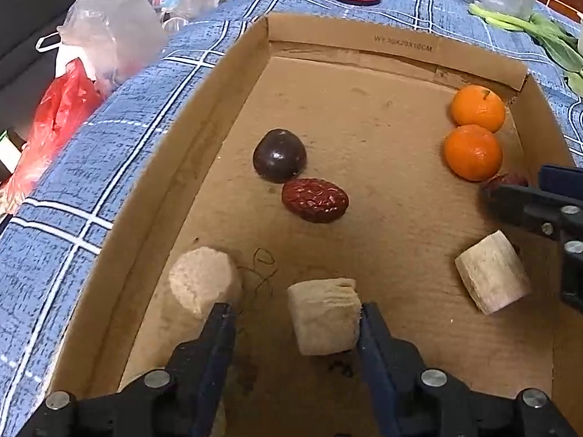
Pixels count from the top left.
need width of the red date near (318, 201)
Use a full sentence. The red date near (318, 201) is roughly 20 millimeters across.
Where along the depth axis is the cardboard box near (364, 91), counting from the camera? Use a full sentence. The cardboard box near (364, 91) lies at roughly 223 millimeters from the camera.
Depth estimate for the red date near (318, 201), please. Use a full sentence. The distance from the camera to the red date near (318, 201) is 153 millimeters.
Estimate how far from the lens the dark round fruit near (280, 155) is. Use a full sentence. Judging by eye, the dark round fruit near (280, 155) is 164 millimeters from the camera.
